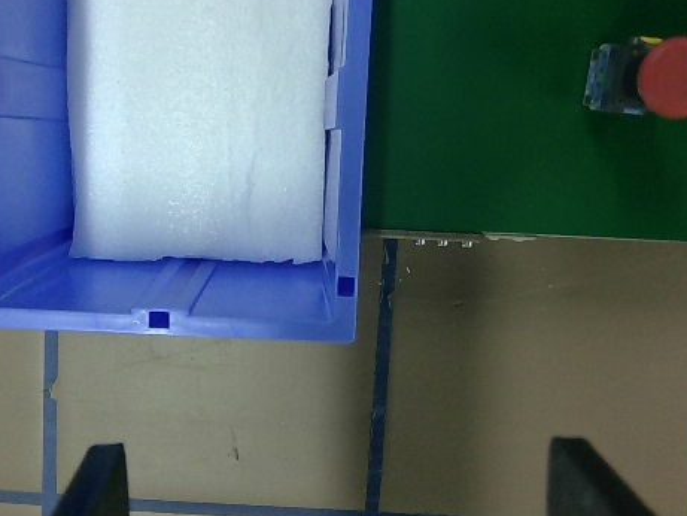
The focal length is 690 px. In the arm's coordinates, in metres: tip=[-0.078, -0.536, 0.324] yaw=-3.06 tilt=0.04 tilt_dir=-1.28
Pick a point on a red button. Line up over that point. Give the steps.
Red button: pixel (677, 75)
Where the gripper would land: (304, 263)
Error right in the image ≈ 0.172 m
Error up in the image ≈ 0.103 m
Image right, in the arm's axes = (cos(yaw), sin(yaw)) = (cos(-3.06), sin(-3.06)) = (-0.997, -0.082)
Image up, in the arm's axes = (-sin(yaw), cos(yaw)) = (0.082, -0.997)
Move = error right × image right + error up × image up = 0.172 × (-0.997, -0.082) + 0.103 × (0.082, -0.997) = (-0.163, -0.117) m
New position = tip + move = (-0.078, -0.536) + (-0.163, -0.117) = (-0.241, -0.653) m
Length of the move = √((-0.163)² + (-0.117)²) = 0.201 m
Lined up to begin with (within 0.02 m)? 0.201 ≥ 0.02, so no
